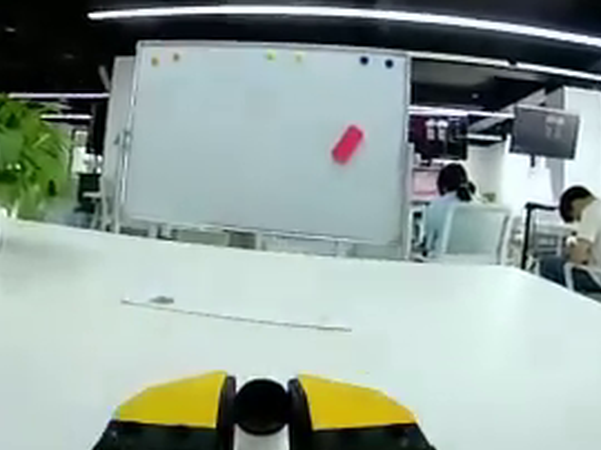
length estimate for the whiteboard ... 2.9 ft
the whiteboard width, estimated ... 1.9 ft
the whiteboard z distance from camera ... 4.8 ft
